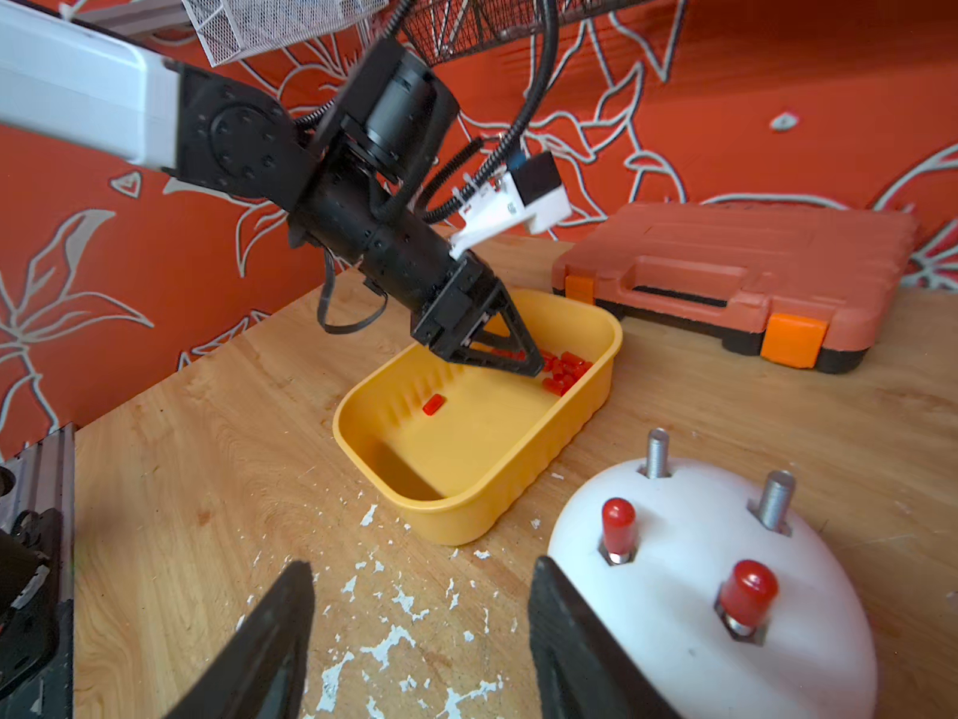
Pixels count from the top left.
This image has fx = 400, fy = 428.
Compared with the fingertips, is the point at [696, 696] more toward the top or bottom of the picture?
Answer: bottom
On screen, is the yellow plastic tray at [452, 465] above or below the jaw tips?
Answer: above
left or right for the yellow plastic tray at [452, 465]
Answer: right
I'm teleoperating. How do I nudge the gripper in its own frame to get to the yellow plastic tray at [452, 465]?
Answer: right 2.5 cm / down 15.8 cm / forward 21.6 cm
